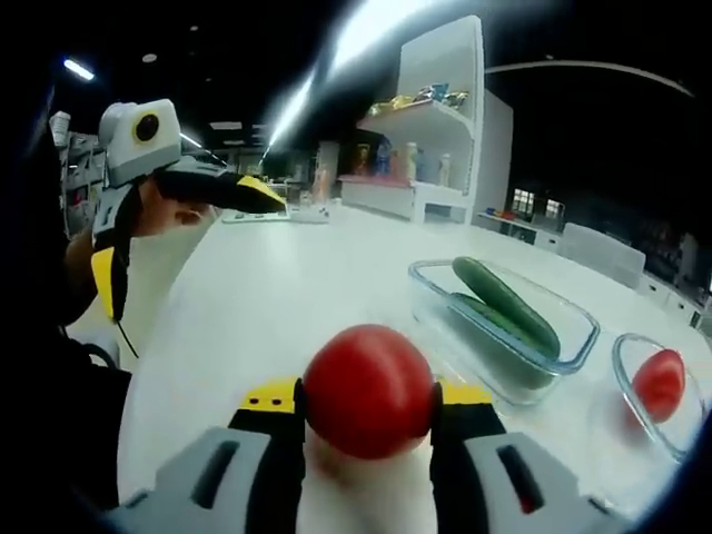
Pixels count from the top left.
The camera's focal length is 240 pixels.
From where the picture was taken, the surface at x=267, y=376 is about 15.3 centimetres away.
Relative to the camera, the tomato @ x=368, y=389 sits at a depth of 7.6 centimetres.
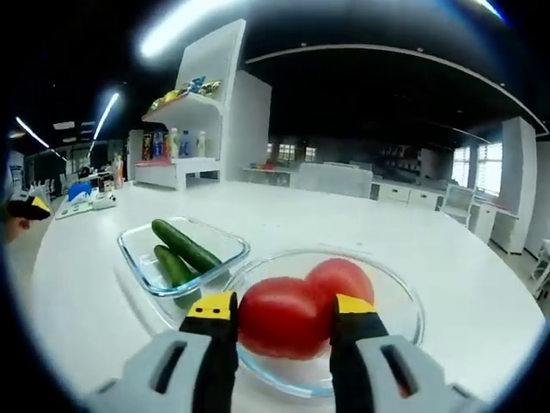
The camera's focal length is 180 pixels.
From where the picture was taken, the tomato @ x=282, y=317 is about 7.8 centimetres away.
Relative to the camera, the surface at x=141, y=230 sits at a depth of 23.1 centimetres.
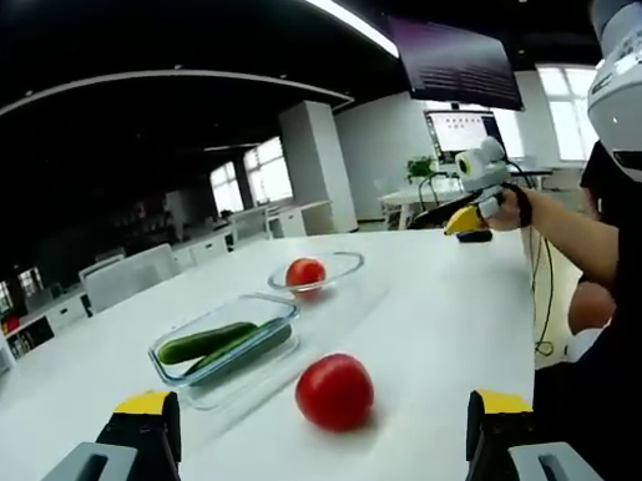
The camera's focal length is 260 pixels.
From where the picture was taken, the white tabletop @ x=439, y=324 is about 30.3 centimetres away.
Relative to the camera, the surface at x=388, y=325 sits at a depth of 33.3 centimetres.
